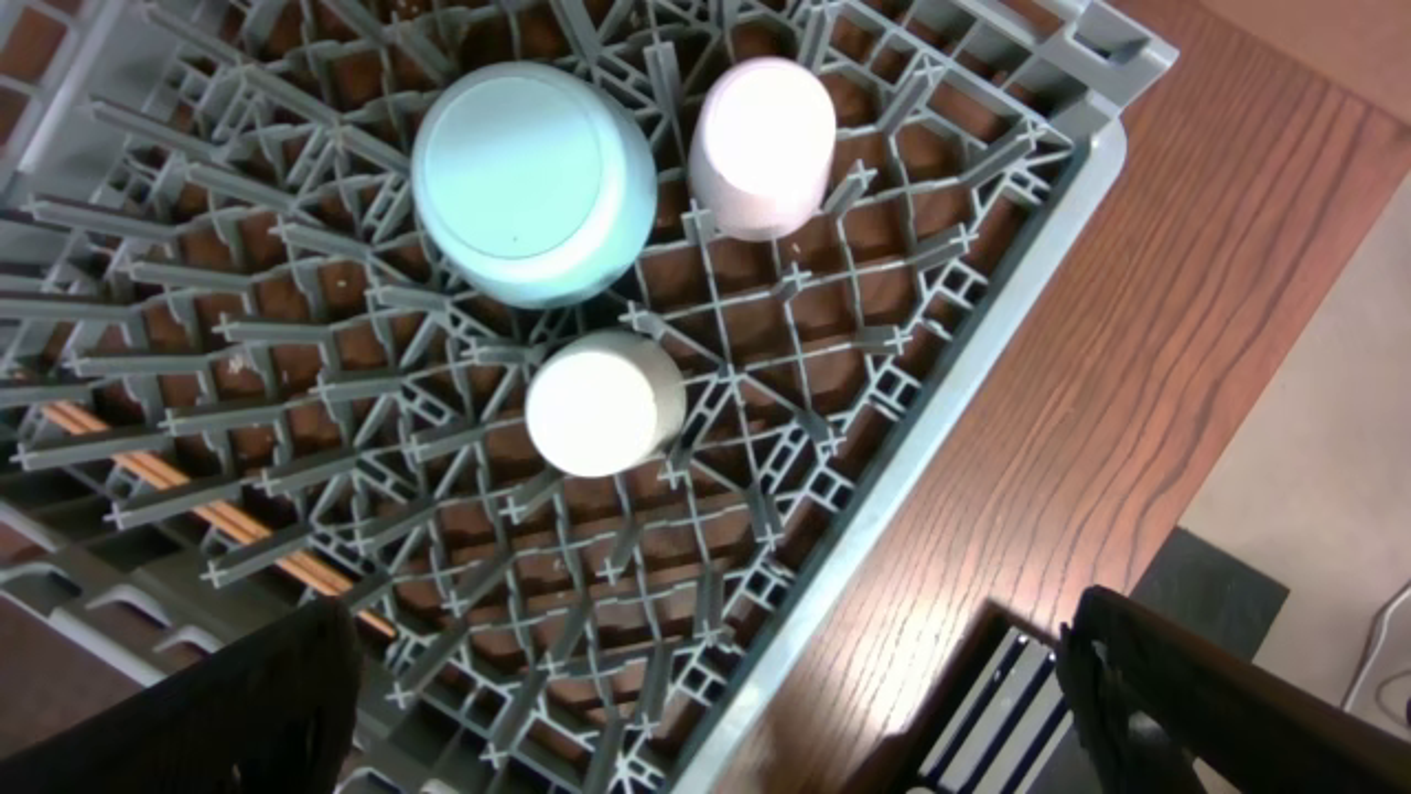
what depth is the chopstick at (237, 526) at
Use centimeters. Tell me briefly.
Seen from the camera, the chopstick at (237, 526) lies at a depth of 41.3 centimeters.
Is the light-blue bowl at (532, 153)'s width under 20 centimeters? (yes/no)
yes
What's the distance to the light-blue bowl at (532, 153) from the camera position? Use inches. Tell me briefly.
The depth of the light-blue bowl at (532, 153) is 12.5 inches.
